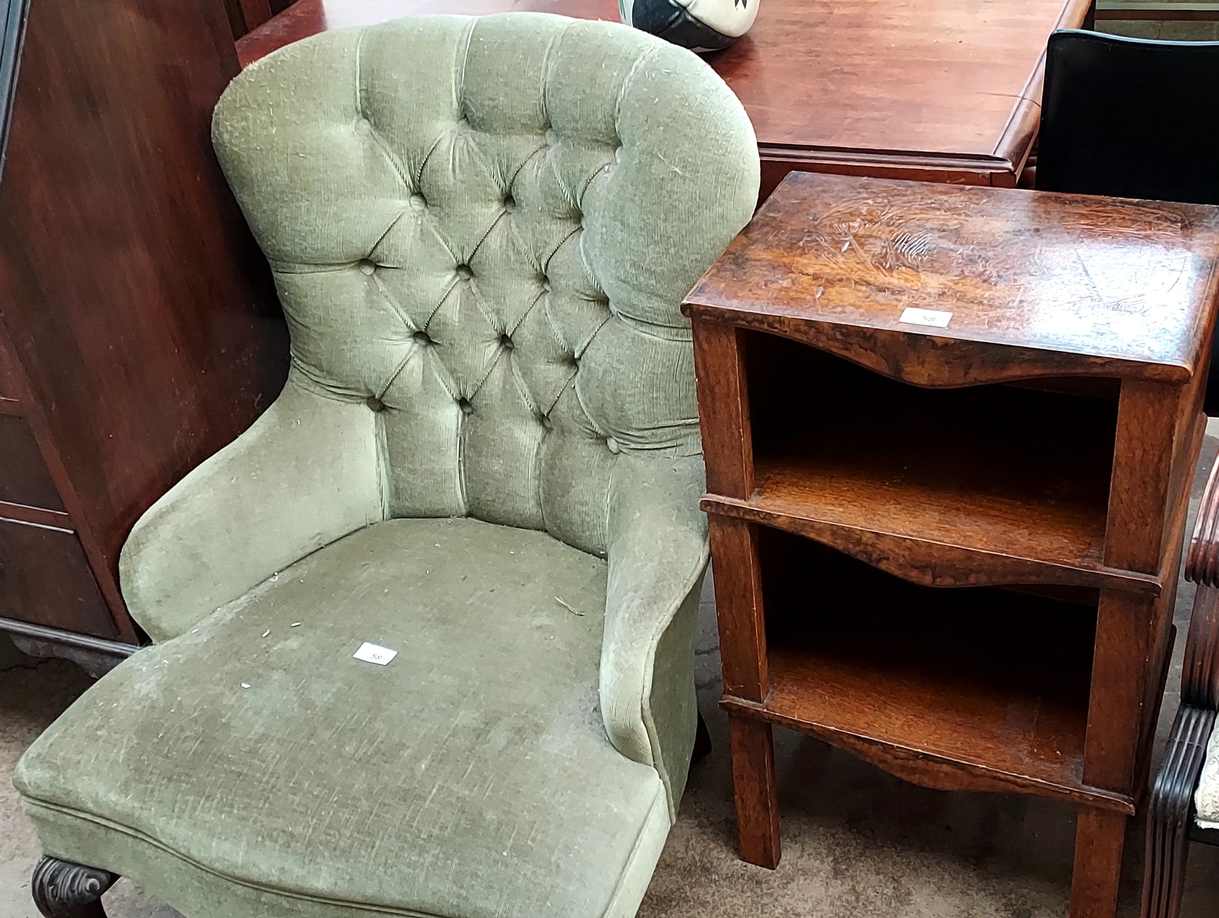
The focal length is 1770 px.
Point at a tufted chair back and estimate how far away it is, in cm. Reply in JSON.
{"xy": [495, 248], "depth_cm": 174.9}
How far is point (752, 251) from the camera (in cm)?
154.3
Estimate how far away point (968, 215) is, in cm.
156.2
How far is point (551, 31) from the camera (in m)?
1.672
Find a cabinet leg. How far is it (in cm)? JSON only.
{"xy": [755, 790], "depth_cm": 175.9}
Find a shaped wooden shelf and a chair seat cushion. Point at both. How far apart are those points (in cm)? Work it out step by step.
Shaped wooden shelf: pixel (929, 677), depth ~ 168.3 cm
Chair seat cushion: pixel (368, 744), depth ~ 154.3 cm
Offset in the image plane ~ 51.6 cm
Depth offset = 168.3 - 154.3 = 14.0 cm
Straight-line distance = sqrt(offset in the image plane**2 + depth offset**2) = sqrt(51.6**2 + 14.0**2) = 53.5 cm
